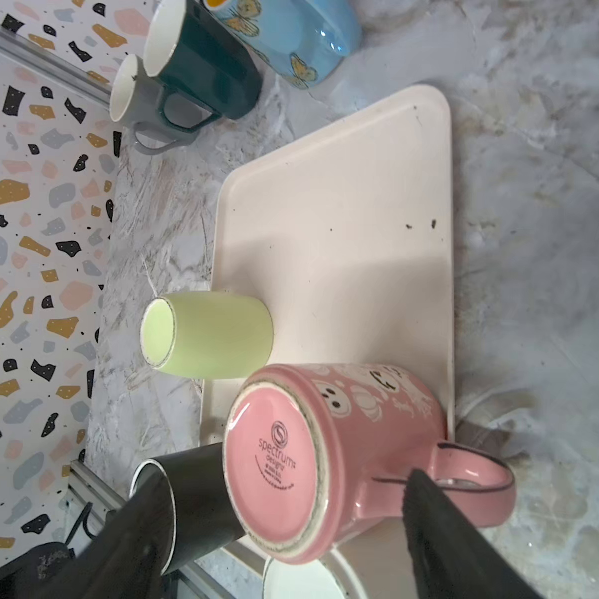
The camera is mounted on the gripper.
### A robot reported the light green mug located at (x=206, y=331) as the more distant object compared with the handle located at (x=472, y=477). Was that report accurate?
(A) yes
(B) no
A

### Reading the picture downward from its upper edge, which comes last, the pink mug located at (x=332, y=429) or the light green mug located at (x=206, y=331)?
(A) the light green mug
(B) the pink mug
B

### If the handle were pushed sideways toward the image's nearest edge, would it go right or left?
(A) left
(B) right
B

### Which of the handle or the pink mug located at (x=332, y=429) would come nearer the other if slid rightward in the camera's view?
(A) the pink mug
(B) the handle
A

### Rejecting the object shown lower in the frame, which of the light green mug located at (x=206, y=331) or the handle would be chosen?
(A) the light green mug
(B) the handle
A

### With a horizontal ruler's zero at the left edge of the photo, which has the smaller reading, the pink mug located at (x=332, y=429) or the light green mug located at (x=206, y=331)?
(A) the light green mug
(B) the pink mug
A

